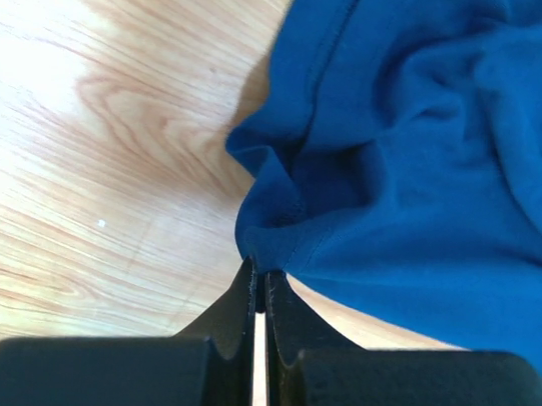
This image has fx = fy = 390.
1. In terms of distance from the camera, by what margin does point <376, 297> exceed point <325, 112>?
6.2 cm
2. How far does the camera sit from point <379, 47>?
16.3 cm
3. depth of point <429, 171>
20.1 cm
4. depth of point <505, 55>
17.9 cm
5. does point <80, 115> exceed 10 cm in distance from the camera
yes
